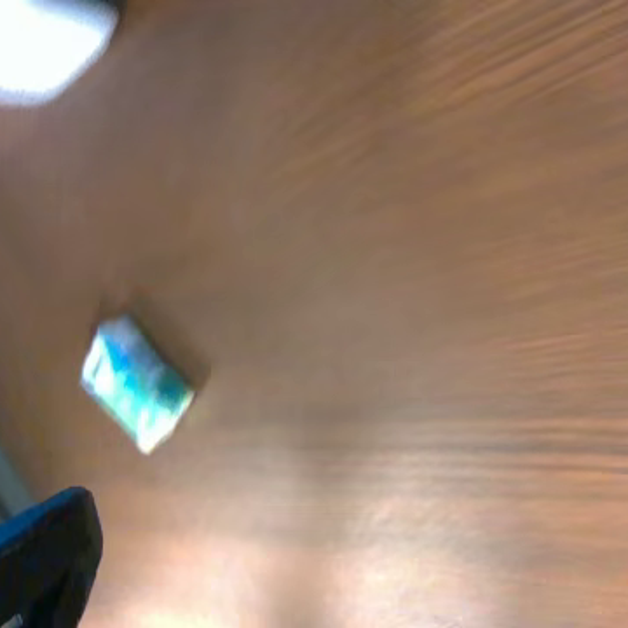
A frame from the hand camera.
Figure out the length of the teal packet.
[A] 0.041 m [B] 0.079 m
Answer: B
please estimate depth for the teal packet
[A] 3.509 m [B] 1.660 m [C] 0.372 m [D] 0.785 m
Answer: C
